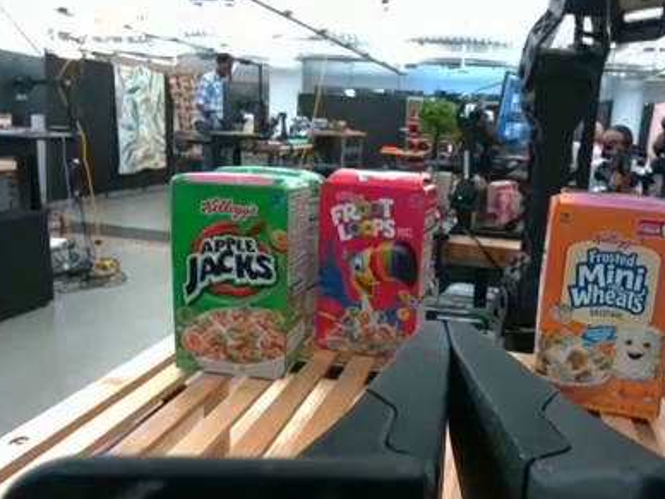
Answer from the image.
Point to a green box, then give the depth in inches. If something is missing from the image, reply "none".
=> (245, 273), 13.2 inches
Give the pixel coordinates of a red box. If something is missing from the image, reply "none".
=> (376, 264)
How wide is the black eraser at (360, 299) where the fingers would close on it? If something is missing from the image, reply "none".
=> none
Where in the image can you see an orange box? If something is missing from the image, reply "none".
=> (611, 302)
